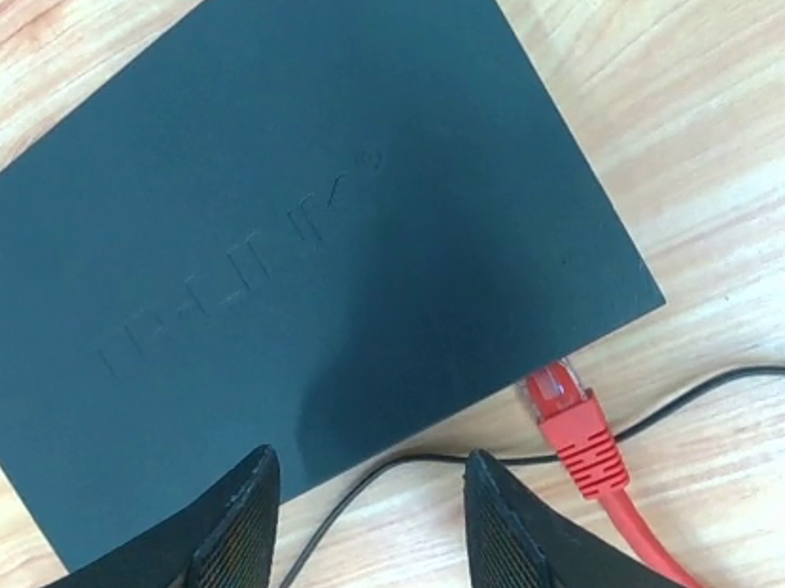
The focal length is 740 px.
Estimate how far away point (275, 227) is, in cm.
15.4
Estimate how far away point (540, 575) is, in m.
0.09
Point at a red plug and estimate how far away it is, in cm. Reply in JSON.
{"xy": [572, 428], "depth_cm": 15.9}
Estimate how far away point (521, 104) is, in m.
0.14
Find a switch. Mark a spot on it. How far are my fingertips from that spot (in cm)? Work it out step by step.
Where the fingertips would meet: pixel (370, 471), depth ≈ 14.9 cm
Switch: pixel (271, 252), depth ≈ 15.6 cm
Ahead = object depth − fingertip depth = 15.6 − 14.9 = 0.7 cm
Right of the fingertips ≈ -2.1 cm
Down from the fingertips ≈ -4.5 cm
Distance = √(ahead² + right² + down²) = √(0.7² + (-2.1)² + (-4.5)²) = 5.0 cm
